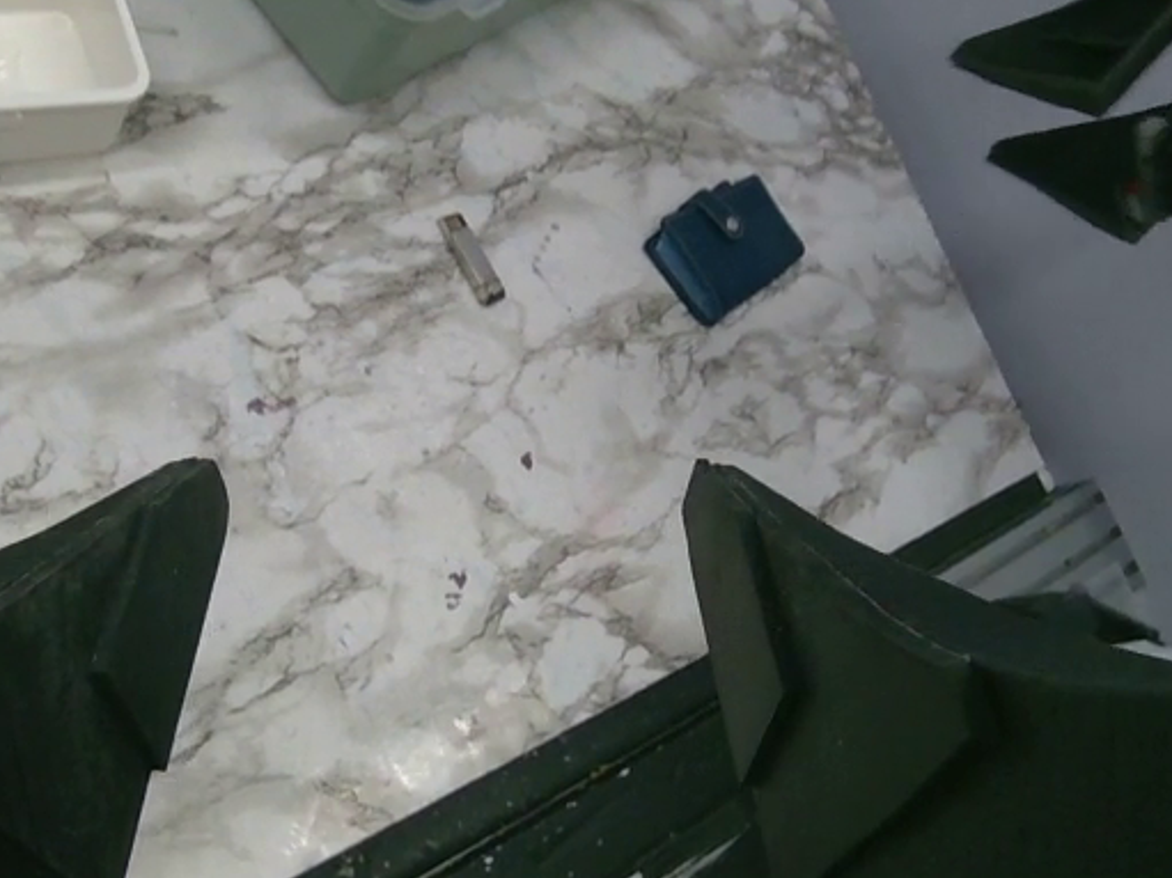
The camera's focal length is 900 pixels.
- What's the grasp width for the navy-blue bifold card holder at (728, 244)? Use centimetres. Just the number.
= 7.6
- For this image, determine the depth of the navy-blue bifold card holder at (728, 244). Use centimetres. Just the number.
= 60.5
